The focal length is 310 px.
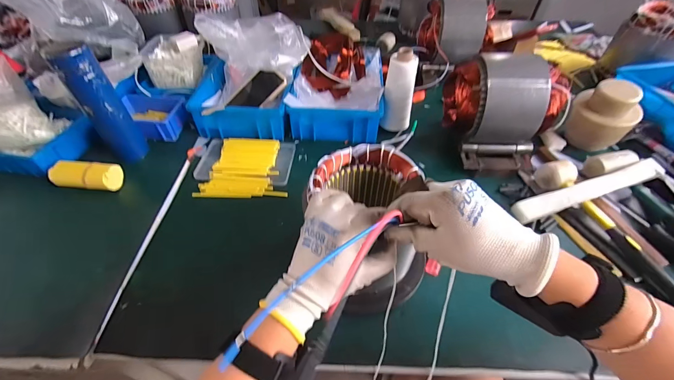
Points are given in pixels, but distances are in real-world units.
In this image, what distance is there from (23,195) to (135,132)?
23.4 centimetres

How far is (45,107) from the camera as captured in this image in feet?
2.218

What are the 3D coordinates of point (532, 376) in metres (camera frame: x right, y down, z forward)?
(0.255, 0.243, 0.406)

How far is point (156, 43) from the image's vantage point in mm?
774

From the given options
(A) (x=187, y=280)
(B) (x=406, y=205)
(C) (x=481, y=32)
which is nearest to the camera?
(B) (x=406, y=205)

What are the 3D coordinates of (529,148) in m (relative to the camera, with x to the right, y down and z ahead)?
(0.376, -0.080, 0.607)

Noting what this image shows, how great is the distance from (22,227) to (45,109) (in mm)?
281

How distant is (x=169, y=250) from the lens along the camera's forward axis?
0.566m

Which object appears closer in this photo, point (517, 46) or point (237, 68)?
point (237, 68)

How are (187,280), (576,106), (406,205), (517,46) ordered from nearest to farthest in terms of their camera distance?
(406,205) → (187,280) → (576,106) → (517,46)

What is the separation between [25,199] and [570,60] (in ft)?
4.839

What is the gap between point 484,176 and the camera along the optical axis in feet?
1.986

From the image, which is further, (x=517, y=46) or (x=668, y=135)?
(x=517, y=46)

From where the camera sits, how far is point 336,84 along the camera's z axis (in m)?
0.713

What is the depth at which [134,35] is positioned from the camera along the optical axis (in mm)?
742

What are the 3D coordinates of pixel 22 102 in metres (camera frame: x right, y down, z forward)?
(-0.622, -0.174, 0.616)

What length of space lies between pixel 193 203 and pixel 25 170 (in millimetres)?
338

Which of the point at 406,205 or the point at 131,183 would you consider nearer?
the point at 406,205

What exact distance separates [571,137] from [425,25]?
481mm

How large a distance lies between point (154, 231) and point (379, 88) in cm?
51.6

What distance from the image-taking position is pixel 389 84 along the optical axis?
65.7 centimetres

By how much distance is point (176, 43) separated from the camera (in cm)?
76.0

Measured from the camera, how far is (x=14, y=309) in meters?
0.431
